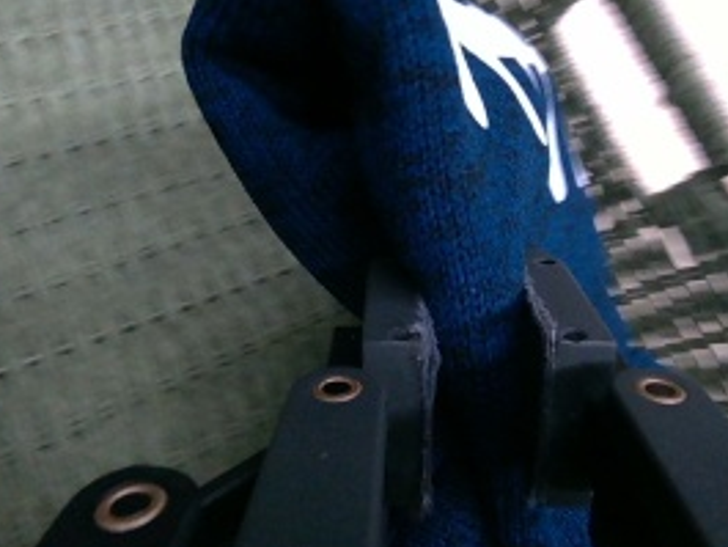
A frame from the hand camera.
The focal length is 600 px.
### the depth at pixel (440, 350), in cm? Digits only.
9.1

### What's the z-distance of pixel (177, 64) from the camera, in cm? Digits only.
26.3

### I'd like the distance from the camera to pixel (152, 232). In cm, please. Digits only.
23.8

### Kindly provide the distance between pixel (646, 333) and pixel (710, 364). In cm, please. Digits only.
3.1

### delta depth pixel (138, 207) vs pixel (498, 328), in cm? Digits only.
15.0

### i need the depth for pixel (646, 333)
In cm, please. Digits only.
25.5

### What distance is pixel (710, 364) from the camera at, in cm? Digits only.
22.8

